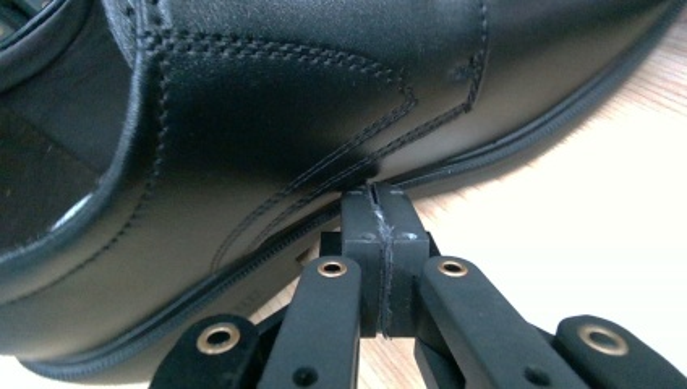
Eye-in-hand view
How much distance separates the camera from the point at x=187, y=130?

0.067 meters

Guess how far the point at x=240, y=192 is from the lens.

0.081 meters

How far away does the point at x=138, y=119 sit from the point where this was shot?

0.061 meters

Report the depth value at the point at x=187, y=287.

0.083 meters

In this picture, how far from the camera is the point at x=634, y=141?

0.126 meters

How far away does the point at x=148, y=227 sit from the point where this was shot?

0.074 meters

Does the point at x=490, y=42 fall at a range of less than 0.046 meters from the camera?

Nope

